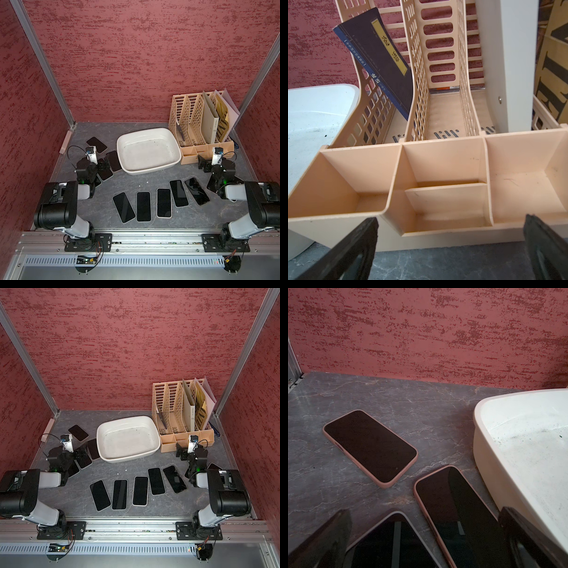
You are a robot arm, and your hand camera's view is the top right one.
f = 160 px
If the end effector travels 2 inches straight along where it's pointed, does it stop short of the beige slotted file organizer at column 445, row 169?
Yes.
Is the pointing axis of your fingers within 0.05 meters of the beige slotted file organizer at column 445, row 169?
Yes.
